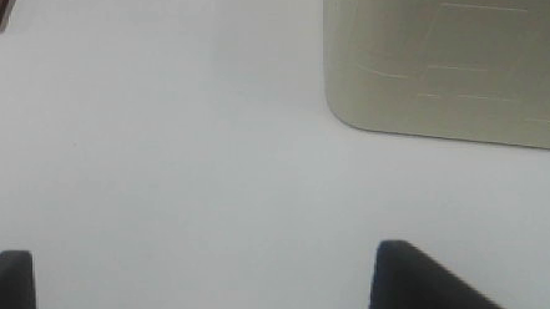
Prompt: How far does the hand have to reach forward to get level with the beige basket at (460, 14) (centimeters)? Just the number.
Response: 24.8

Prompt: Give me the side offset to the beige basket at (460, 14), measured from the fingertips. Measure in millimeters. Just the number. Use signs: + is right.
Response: +152

